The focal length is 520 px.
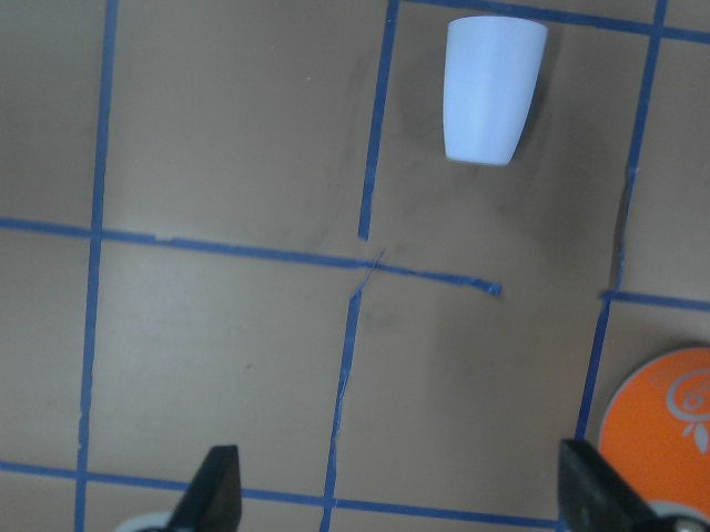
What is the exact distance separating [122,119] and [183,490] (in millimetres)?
362

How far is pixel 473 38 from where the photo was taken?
39.5 centimetres

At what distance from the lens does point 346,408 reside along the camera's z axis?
0.503 metres

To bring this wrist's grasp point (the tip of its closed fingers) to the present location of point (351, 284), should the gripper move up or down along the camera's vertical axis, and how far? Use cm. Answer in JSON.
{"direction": "up", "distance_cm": 4.2}

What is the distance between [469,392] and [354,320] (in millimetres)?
134

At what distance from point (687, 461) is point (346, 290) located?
31.1 cm

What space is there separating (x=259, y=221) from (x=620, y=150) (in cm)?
33.8

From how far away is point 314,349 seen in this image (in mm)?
494

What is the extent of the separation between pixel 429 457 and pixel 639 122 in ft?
1.222

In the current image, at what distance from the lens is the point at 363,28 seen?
1.485ft

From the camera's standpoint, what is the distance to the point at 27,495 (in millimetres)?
513

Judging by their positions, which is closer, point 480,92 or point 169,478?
point 480,92

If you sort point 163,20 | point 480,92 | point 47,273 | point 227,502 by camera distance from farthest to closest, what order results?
point 47,273
point 163,20
point 480,92
point 227,502

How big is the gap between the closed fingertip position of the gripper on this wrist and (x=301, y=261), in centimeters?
33.4

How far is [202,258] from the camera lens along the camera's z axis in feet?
1.575

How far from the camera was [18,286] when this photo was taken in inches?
18.98

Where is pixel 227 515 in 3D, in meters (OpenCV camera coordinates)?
(-0.033, 0.064, 0.133)

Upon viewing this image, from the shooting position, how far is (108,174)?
18.42 inches

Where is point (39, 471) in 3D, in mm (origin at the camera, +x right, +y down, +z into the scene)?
(-315, 203, 509)

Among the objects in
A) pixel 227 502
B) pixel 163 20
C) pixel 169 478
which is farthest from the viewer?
pixel 169 478

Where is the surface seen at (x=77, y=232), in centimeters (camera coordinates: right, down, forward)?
(-25.8, -3.3, 47.5)

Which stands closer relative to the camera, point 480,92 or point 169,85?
point 480,92

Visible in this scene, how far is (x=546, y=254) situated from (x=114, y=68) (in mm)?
426

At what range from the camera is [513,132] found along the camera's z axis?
0.413 m

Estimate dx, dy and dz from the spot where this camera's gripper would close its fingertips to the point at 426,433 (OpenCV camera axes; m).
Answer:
(0.057, 0.106, 0.347)

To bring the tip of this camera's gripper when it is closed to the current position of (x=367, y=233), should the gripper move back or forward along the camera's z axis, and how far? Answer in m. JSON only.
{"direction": "forward", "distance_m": 0.318}
